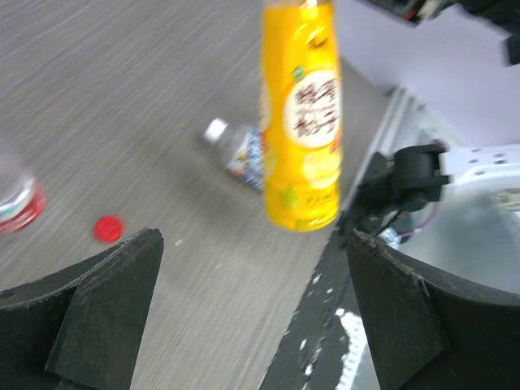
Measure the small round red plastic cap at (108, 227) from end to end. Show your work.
Real size ≈ 3.2 cm
Edges: (108, 215), (108, 242)
Apparent size = 242 - 215 = 27 px
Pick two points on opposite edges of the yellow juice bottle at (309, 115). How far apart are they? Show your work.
Real size ≈ 5.9 cm
Edges: (259, 116), (340, 115)
Apparent size = sqrt((340 - 259)^2 + (116 - 115)^2) = 81 px
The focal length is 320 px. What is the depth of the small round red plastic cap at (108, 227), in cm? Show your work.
Distance = focal length * real size / apparent size = 320 * 3.2 / 27 = 37.9 cm
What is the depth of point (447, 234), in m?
0.633
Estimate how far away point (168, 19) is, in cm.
51.2
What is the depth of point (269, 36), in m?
0.206
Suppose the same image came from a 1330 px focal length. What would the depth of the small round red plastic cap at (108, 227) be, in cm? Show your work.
Distance = focal length * real size / apparent size = 1330 * 3.2 / 27 = 157.6 cm
